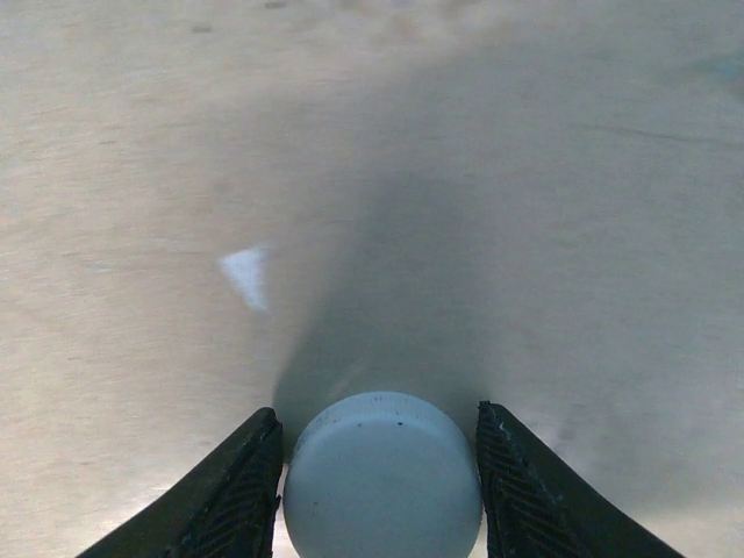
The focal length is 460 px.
Suppose two grippers wait at opposite side edges of the image. Which one, right or left, has the shorter reach to the small white scrap at x=247, y=276?

left

If someone pokes the right side of the pale grey bottle cap at x=383, y=477 from the camera's perspective, does it slide farther or closer with respect to the small white scrap at x=247, y=276?

closer

If you convert top-origin pixel y to y-up coordinates using y' = height - y, which has the smaller y', the pale grey bottle cap at x=383, y=477 or the small white scrap at x=247, y=276?

the pale grey bottle cap

